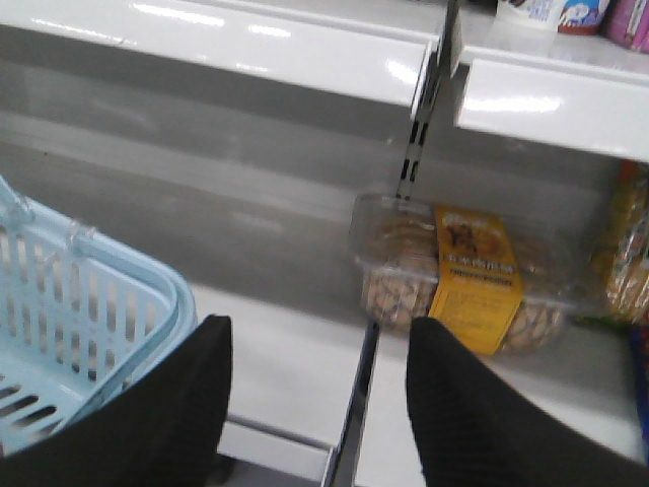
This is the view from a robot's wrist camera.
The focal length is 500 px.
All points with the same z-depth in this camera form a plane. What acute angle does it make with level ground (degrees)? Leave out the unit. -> 58
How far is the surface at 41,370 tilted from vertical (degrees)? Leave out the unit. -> 38
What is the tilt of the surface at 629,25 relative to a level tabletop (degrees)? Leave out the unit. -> 87
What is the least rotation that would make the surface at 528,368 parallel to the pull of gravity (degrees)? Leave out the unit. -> 90
